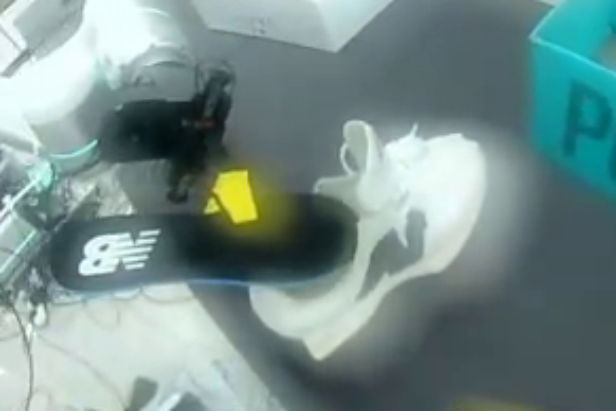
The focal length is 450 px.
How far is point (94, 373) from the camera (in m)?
1.528
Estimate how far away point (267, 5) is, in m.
0.669
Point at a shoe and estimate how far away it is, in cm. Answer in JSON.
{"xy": [415, 191], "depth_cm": 40.2}
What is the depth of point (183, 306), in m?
1.524
